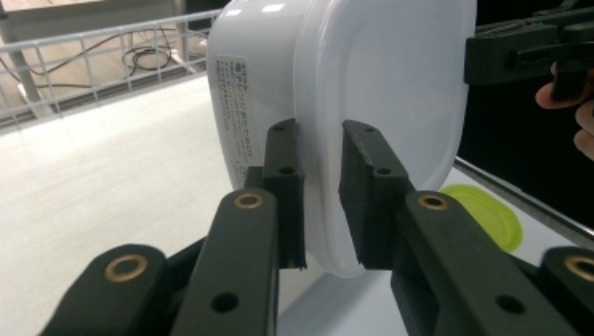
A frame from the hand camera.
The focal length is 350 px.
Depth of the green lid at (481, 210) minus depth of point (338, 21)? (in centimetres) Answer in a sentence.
The depth gap between point (338, 21) and the farther green lid at (481, 210) is 32.5 cm.
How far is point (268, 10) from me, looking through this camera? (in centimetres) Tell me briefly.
From the lens, point (268, 10) is about 14.6 cm away.
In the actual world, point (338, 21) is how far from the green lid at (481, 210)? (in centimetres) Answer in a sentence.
Measured in 3D, the distance from point (338, 21) to the green lid at (481, 210) is 40.3 cm.
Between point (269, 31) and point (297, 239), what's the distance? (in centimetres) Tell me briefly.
Point (269, 31) and point (297, 239) sit about 9.2 cm from each other.
